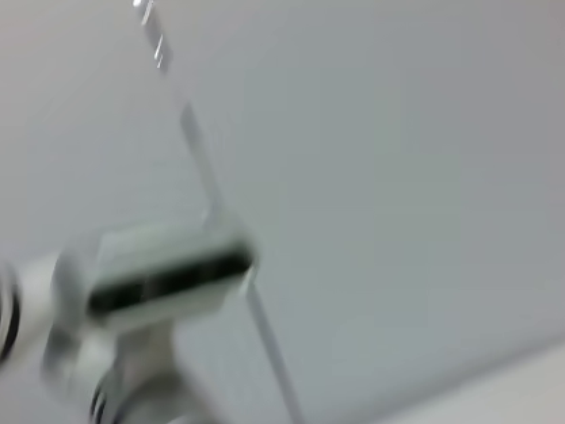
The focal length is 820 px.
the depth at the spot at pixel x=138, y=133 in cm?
75.5 cm
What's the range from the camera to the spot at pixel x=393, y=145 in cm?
77.9 cm
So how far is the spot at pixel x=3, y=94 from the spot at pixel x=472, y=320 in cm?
48.5 cm
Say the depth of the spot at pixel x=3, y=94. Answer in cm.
73.5 cm
